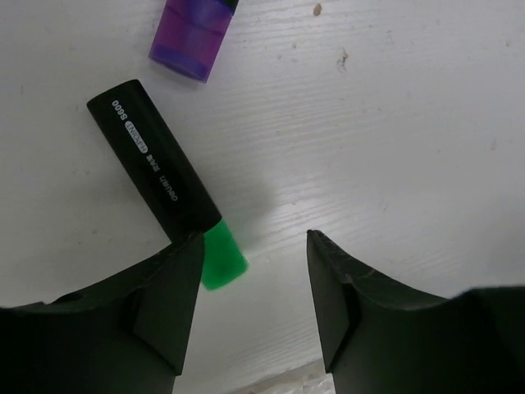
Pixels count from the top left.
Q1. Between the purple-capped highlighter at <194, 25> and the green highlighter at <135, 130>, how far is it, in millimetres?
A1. It comes to 50 millimetres.

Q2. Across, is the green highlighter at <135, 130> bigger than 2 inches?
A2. No

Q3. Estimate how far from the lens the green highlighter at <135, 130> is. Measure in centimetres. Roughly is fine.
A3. Somewhere near 14 centimetres.

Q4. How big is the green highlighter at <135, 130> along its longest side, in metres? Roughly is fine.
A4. It measures roughly 0.10 metres.

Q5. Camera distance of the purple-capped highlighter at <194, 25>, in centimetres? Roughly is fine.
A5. The depth is 13 centimetres.

